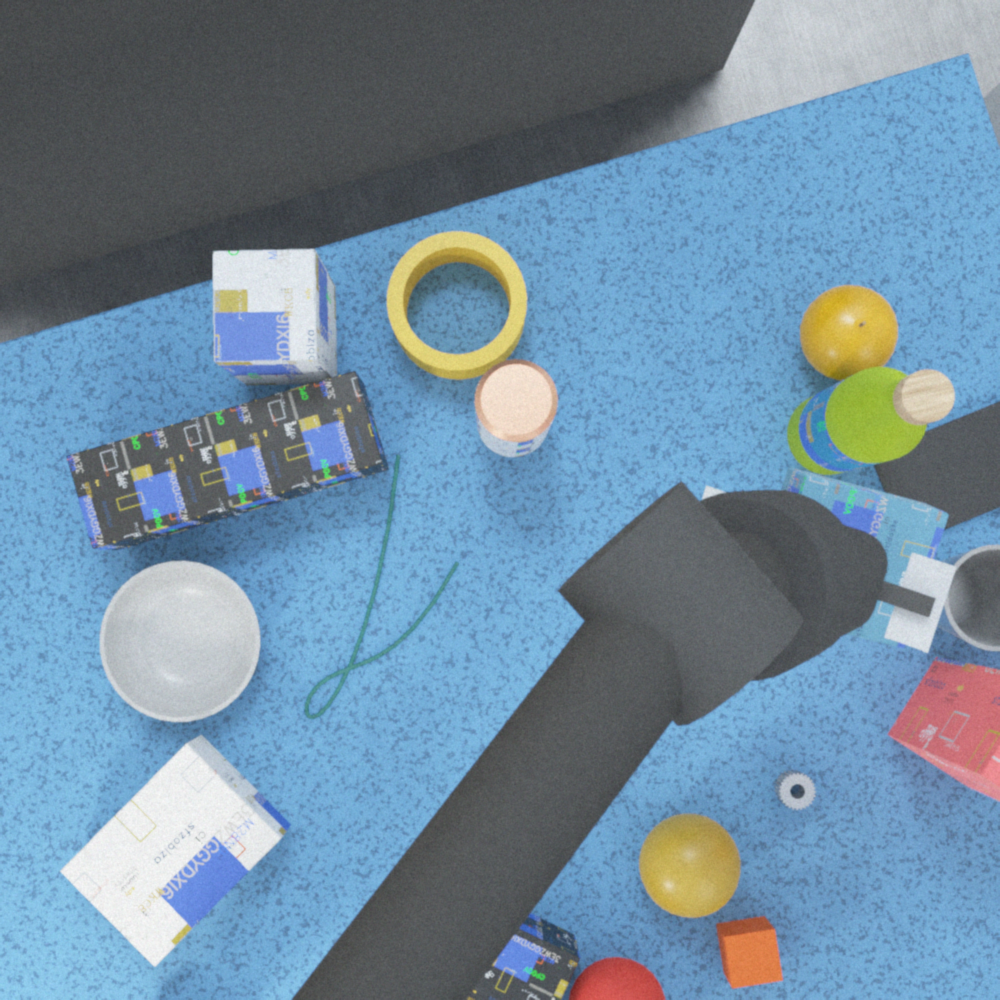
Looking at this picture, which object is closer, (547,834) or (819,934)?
(547,834)

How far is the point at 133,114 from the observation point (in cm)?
130.6

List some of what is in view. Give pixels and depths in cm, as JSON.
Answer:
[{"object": "box", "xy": [176, 849], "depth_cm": 93.6}]

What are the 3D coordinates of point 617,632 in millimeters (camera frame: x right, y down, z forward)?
(37, 41, 426)

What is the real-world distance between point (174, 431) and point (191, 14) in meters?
0.415

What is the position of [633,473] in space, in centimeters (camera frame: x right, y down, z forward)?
(9.8, -1.9, 100.1)

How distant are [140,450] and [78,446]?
0.094 meters

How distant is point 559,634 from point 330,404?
236 mm

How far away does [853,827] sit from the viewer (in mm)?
990

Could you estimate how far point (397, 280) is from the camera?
0.958 metres

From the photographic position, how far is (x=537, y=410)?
2.848ft

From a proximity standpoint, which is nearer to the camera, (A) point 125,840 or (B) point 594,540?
(A) point 125,840

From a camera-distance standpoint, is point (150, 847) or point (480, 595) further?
point (480, 595)

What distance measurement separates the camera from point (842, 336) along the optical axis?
3.102ft

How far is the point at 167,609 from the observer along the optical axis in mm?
990

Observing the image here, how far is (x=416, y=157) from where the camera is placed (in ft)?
5.578

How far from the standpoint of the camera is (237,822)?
0.937 meters

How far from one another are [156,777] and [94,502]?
0.634 ft
